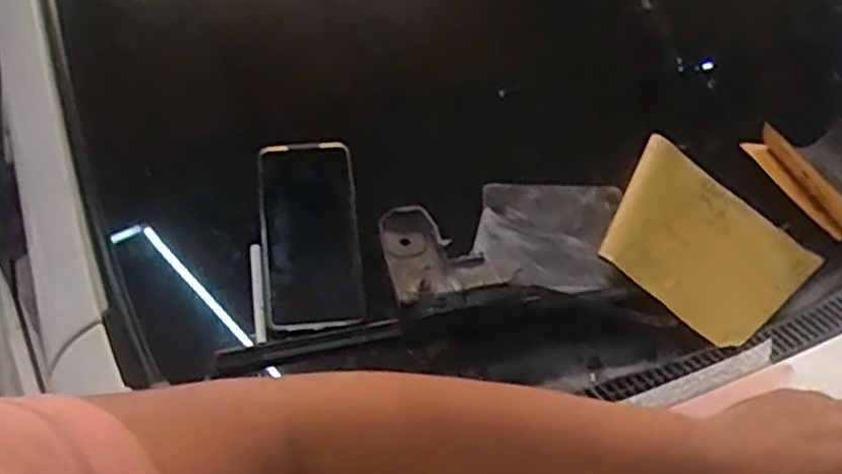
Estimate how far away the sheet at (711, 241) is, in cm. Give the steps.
Edge pixels: (626, 187), (782, 307)
Actual size ≈ 16.3 cm
Size in pixels = √((782 − 626)² + (307 − 187)²) = 197 px
Focal length ≈ 760 px
Distance = focal length × actual size ÷ size in pixels = 760 × 16.3 ÷ 197 = 62.9 cm
